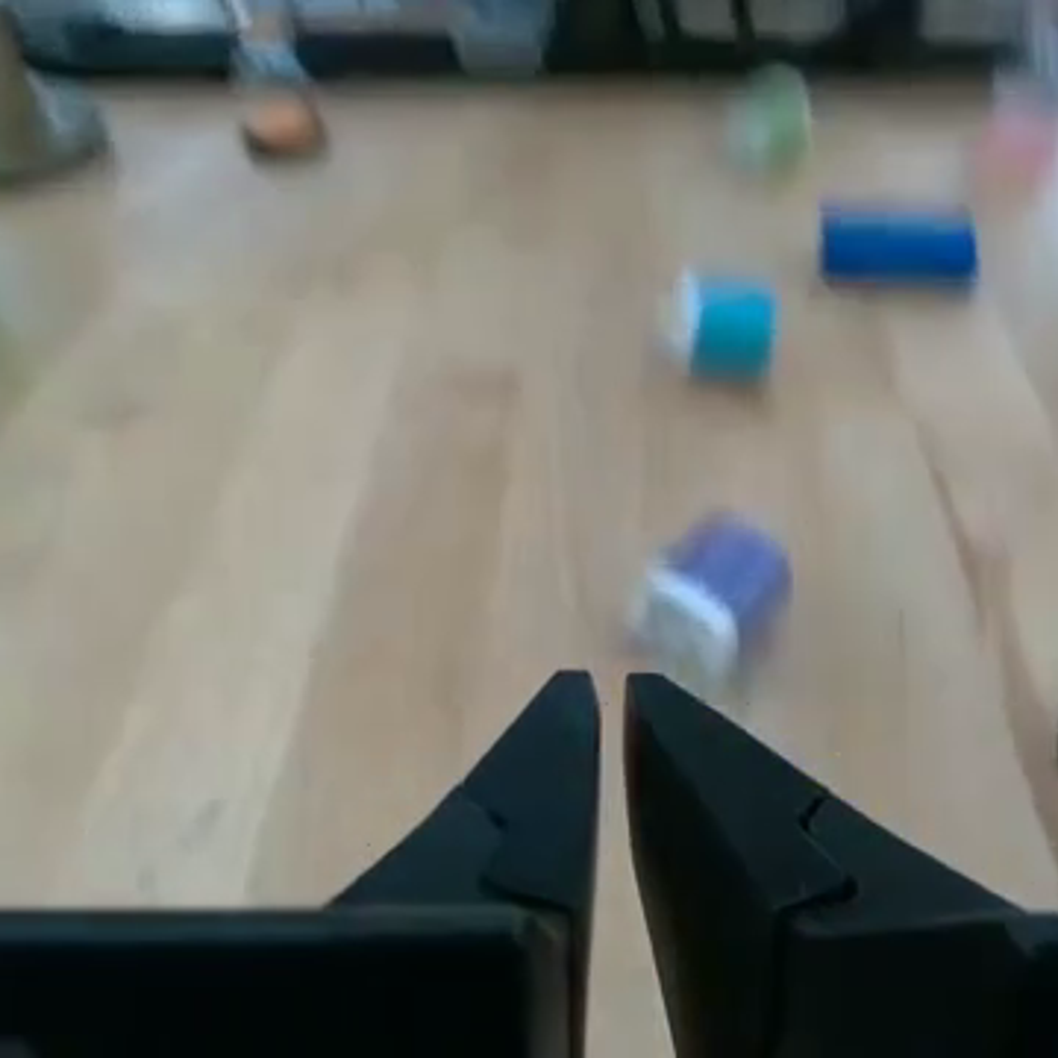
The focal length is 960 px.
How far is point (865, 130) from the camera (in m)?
0.50
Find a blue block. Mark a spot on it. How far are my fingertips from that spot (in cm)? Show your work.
Where the fingertips would meet: pixel (607, 705), depth ≈ 11.0 cm
Blue block: pixel (880, 248), depth ≈ 38.6 cm
Forward = object depth − fingertip depth = 38.6 − 11.0 = 27.6 cm
Right of the fingertips ≈ 13.7 cm
Down from the fingertips ≈ -13.7 cm
Total distance = √(forward² + right² + down²) = √(27.6² + 13.7² + (-13.7)²) = 33.7 cm
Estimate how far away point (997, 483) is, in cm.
30.8
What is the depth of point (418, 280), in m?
0.41
